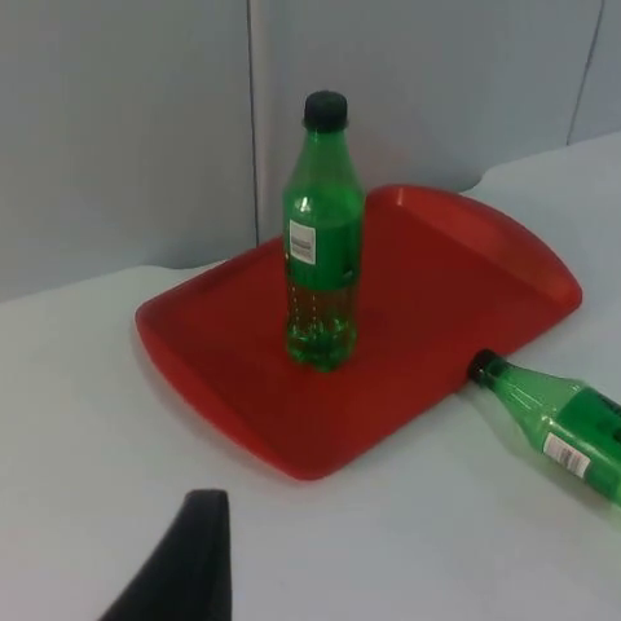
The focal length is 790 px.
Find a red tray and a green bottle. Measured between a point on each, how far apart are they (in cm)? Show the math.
Red tray: at (440, 293), depth ≈ 76.0 cm
Green bottle: at (324, 246), depth ≈ 58.8 cm
Gap across the image ≈ 13.0 cm
Depth gap = 76.0 - 58.8 = 17.2 cm
Straight-line distance = √(gap across the image² + depth gap²) = √(13.0² + 17.2²) = 21.6 cm
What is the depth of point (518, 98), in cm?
87.3
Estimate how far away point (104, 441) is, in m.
0.641
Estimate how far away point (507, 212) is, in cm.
85.8
